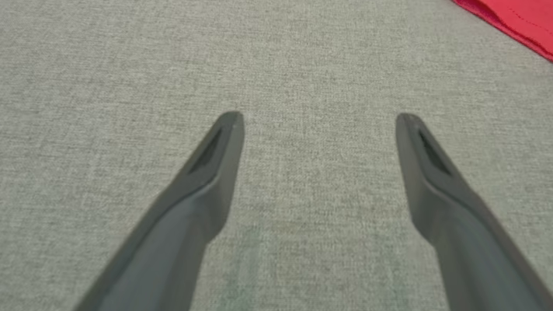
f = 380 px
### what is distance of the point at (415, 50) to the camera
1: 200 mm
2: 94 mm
1: 200 mm

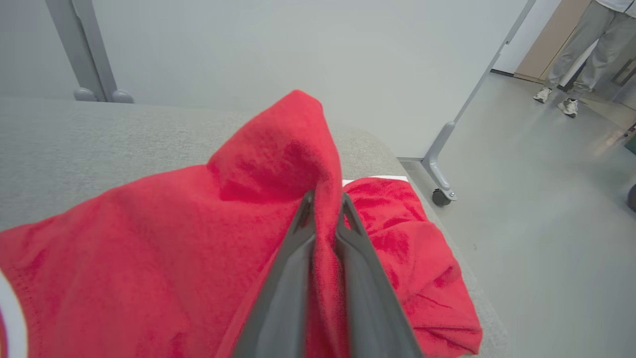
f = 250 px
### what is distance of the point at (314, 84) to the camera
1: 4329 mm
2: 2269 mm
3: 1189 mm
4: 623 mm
4: 623 mm

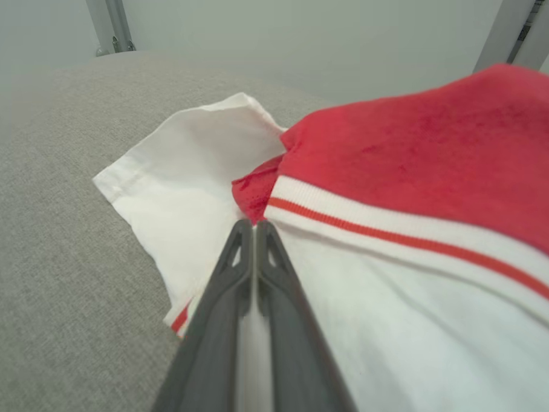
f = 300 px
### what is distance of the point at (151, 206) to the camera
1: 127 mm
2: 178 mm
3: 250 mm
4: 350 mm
2: 178 mm

